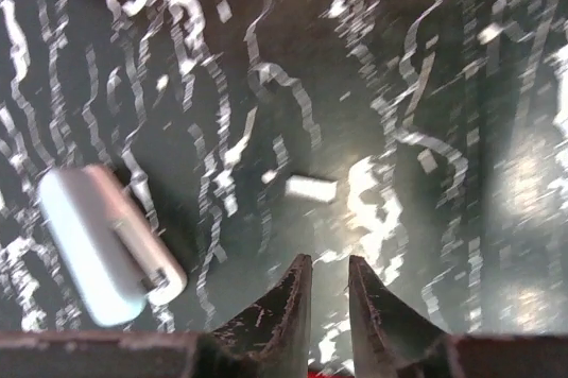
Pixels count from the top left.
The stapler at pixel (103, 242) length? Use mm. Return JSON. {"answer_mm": 97}
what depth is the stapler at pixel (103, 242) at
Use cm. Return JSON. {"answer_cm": 24.3}
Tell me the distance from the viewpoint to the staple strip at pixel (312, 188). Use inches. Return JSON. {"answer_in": 9.3}
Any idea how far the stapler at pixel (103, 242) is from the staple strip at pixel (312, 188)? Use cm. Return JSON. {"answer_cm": 12.8}
